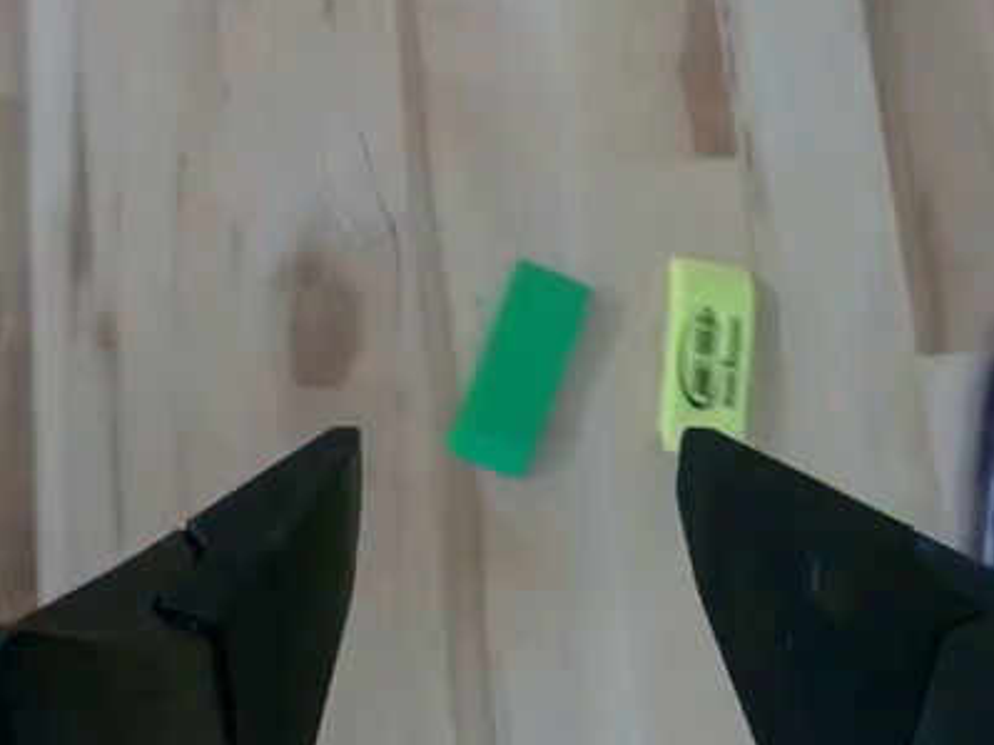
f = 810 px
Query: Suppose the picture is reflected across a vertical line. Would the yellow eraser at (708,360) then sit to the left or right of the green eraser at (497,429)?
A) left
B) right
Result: A)
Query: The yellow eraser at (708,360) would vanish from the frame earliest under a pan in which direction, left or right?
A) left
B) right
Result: A)
